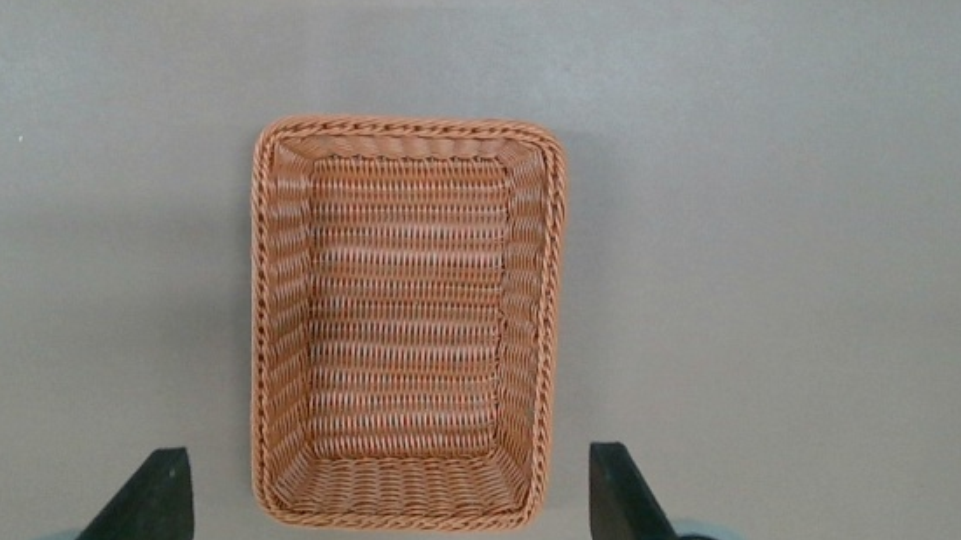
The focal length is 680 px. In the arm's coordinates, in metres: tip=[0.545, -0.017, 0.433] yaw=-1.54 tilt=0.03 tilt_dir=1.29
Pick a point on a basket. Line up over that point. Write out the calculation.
Basket: at (406, 235)
Spot straight below the gripper: (430, 227)
Gap right in the picture ≈ -0.021 m
Gap up in the picture ≈ -0.007 m
Picture right, in the arm's axes = (cos(yaw), sin(yaw)) = (cos(-1.54), sin(-1.54)) = (0.031, -1.000)
Picture up, in the arm's axes = (-sin(yaw), cos(yaw)) = (1.000, 0.031)
Move = gap right × picture right + gap up × picture up = -0.021 × (0.031, -1.000) + (-0.007) × (1.000, 0.031) = (-0.008, 0.021) m
Target = tip + move = (0.545, -0.017) + (-0.008, 0.021) = (0.537, 0.004) m
Length of the move = √((-0.008)² + 0.021²) = 0.022 m
Lined up before the move (within 0.02 m)? 0.022 ≥ 0.02, so no
